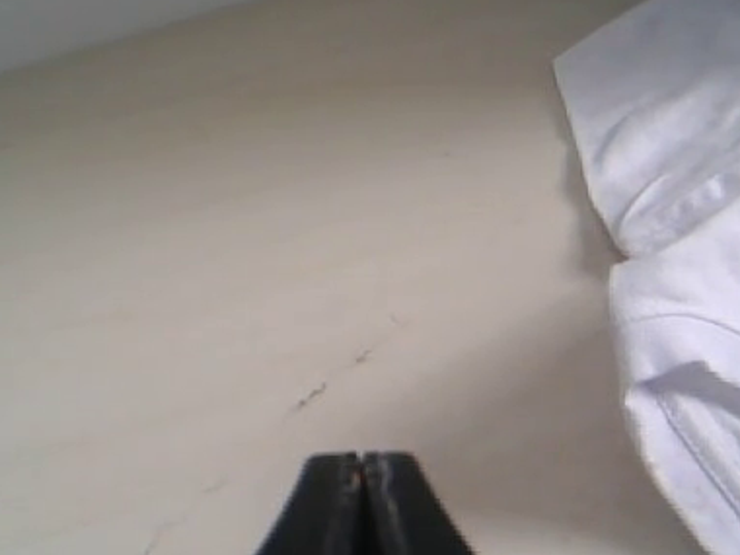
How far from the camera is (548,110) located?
46.3 cm

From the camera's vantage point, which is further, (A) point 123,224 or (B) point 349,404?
(A) point 123,224

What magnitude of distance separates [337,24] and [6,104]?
20.4cm

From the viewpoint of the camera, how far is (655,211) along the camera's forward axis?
36.3 cm

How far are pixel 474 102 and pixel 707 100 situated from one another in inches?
4.72

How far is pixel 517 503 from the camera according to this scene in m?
0.302

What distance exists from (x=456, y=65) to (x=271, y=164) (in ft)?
0.387

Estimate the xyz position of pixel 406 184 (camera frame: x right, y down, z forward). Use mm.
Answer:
(17, -43, 443)

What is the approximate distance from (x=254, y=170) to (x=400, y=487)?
382 millimetres

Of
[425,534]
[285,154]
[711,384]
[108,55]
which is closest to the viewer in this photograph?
[425,534]

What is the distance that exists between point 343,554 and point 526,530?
21.6 cm

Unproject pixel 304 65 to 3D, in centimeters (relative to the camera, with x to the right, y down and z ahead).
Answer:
(-3.7, -12.1, 54.7)

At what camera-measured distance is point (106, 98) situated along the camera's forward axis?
0.556 meters

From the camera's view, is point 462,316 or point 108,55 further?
point 108,55

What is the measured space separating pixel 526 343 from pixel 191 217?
182 mm

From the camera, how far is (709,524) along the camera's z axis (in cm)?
26.7

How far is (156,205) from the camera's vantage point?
0.466 m

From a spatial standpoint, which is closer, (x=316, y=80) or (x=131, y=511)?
(x=131, y=511)

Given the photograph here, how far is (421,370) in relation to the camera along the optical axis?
35.3 cm

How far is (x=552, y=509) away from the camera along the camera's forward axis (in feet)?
0.976

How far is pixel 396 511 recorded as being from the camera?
99 mm

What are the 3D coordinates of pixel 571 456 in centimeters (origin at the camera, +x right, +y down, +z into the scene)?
(6.5, 5.8, 31.0)

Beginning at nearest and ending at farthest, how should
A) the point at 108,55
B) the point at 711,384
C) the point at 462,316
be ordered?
1. the point at 711,384
2. the point at 462,316
3. the point at 108,55
